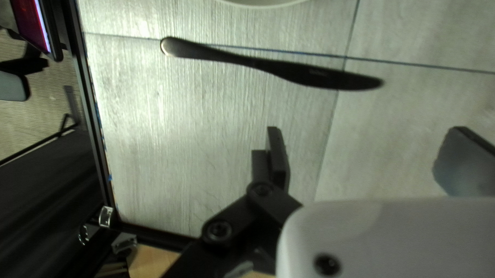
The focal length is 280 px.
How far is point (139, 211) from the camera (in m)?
0.456
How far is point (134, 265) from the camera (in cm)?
52.8
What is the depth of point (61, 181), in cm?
115.3
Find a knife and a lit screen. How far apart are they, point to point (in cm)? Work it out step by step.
Knife: pixel (278, 69), depth ≈ 29.8 cm
Lit screen: pixel (33, 23), depth ≈ 34.5 cm
Difference across the image ≈ 30.7 cm
Depth difference = 34.5 - 29.8 = 4.7 cm
Total distance = √(difference across the image² + depth difference²) = √(30.7² + 4.7²) = 31.1 cm
